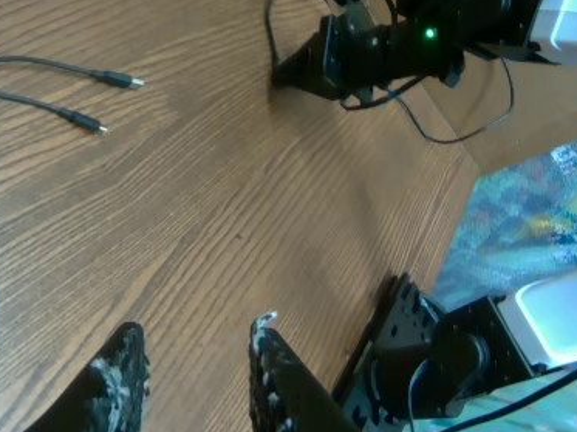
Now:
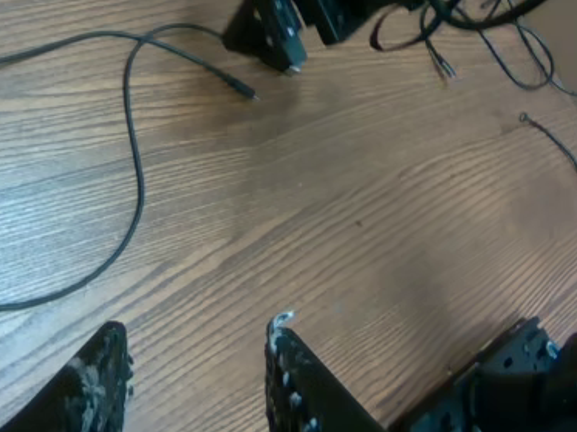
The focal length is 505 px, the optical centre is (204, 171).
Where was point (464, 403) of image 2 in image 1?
[368, 390]
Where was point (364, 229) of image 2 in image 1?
[244, 241]
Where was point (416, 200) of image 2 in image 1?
[286, 191]
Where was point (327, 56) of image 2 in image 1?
[167, 56]
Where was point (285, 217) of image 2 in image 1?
[163, 258]
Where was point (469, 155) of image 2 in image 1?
[323, 128]
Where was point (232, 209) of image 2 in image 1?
[104, 270]
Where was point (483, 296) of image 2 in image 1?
[360, 267]
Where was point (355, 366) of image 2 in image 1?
hidden
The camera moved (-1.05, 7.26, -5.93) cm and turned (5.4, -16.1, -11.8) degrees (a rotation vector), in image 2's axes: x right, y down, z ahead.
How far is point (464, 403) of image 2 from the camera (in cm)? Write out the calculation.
Same point in image 1: (368, 390)
Lens distortion: small
With the camera's turn undone = (368, 390) rotated by (-5.4, 16.1, 11.8) degrees = (492, 536)
Parallax in y = 536 - 403 = 133 px
Pixels from centre = 536 - 171 = 365 px
Depth = (focal length * move down - pixels from centre * move ahead) / parallax = (505 * 7.26 - 365 * (-5.93)) / 133 = (3666.3 - (-2164.45)) / 133 = 5830.75 / 133 = 43.8 cm
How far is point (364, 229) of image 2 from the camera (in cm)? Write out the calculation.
Same point in image 1: (244, 241)
Lens distortion: small
With the camera's turn undone = (244, 241) rotated by (-5.4, 16.1, 11.8) degrees = (373, 319)
Parallax in y = 319 - 229 = 90 px
Pixels from centre = 319 - 171 = 148 px
Depth = (focal length * move down - pixels from centre * move ahead) / parallax = (505 * 7.26 - 148 * (-5.93)) / 90 = (3666.3 - (-877.64)) / 90 = 4543.94 / 90 = 50.5 cm
